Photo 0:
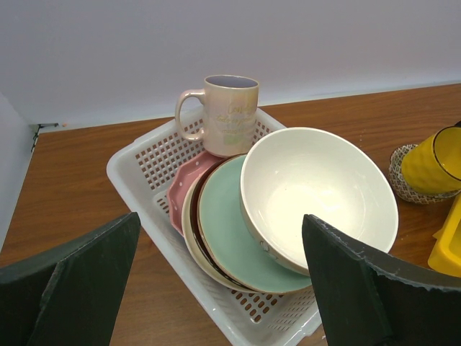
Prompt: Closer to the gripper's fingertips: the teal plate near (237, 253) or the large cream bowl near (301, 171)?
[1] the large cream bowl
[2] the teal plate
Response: 2

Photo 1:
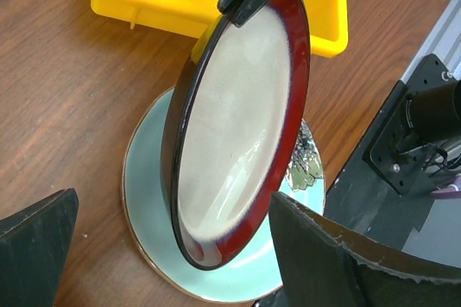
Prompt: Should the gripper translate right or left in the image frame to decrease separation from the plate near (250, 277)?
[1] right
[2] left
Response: 1

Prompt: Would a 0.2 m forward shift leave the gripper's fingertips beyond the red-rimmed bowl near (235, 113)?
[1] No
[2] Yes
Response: 2

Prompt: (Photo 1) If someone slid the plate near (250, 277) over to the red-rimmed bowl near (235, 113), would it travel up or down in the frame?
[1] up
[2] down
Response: 1

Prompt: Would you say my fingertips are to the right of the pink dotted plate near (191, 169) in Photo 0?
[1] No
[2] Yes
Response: 2

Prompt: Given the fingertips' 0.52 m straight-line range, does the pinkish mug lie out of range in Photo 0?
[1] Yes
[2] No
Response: 2

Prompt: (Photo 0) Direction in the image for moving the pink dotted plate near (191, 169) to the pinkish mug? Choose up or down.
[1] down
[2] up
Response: 2

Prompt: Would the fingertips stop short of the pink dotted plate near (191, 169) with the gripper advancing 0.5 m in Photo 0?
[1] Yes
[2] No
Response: 2

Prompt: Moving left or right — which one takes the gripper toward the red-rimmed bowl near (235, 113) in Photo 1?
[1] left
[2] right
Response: 2

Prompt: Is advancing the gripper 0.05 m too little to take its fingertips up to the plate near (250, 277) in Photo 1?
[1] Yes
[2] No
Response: 2

